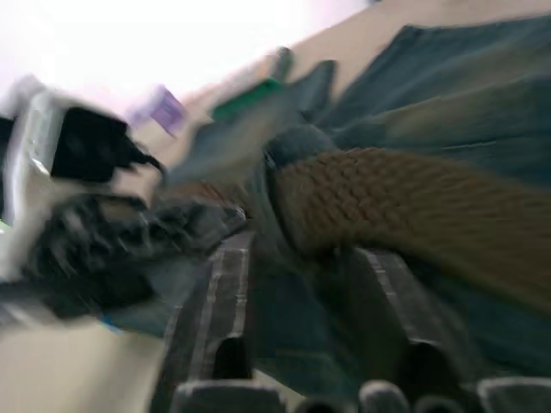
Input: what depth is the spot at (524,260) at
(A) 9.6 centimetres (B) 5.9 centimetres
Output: A
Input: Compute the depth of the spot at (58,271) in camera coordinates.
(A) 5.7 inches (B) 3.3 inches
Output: A
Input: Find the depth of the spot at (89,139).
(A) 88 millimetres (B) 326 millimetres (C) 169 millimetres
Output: C
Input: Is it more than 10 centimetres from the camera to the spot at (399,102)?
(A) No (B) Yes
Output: B
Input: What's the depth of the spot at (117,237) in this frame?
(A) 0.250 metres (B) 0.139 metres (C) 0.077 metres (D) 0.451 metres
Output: B
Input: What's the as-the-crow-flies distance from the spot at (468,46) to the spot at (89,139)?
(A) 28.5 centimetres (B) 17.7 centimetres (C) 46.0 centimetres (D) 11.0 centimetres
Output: A
